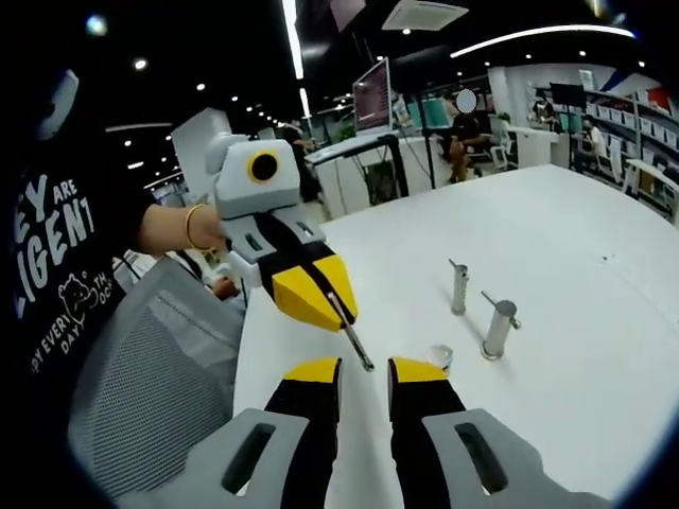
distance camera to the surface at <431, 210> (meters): 0.488
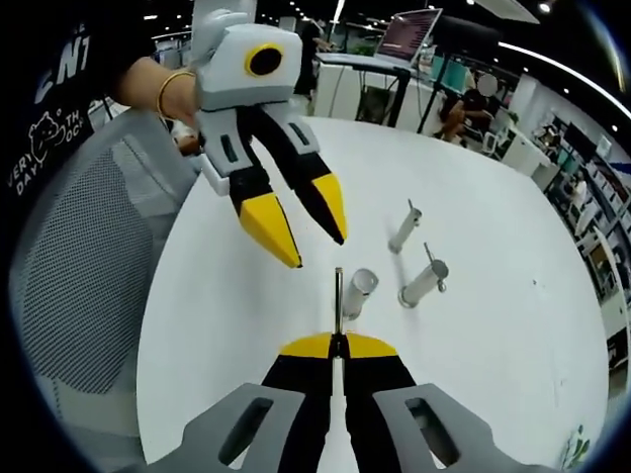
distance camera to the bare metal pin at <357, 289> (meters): 0.145
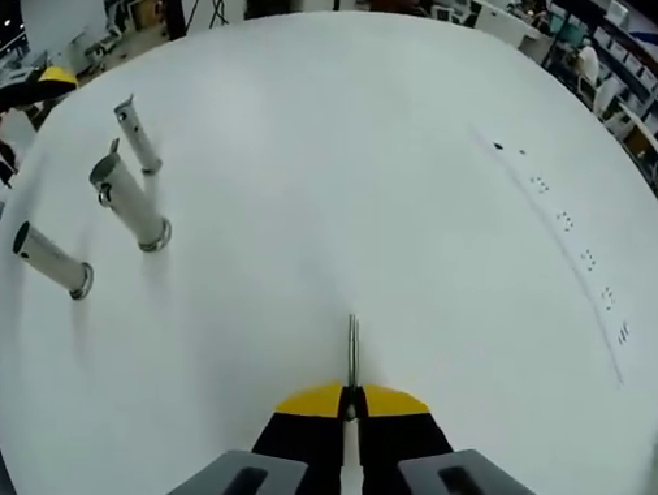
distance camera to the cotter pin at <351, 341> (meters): 0.131
